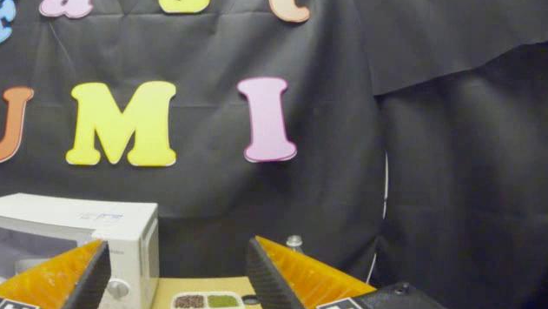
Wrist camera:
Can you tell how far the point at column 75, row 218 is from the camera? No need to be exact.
17in
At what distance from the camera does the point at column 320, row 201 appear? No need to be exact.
35in
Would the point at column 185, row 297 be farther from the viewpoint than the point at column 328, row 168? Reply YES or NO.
NO
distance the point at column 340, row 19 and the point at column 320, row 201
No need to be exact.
29in
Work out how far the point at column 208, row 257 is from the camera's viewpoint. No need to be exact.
30in
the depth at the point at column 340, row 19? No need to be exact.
38in
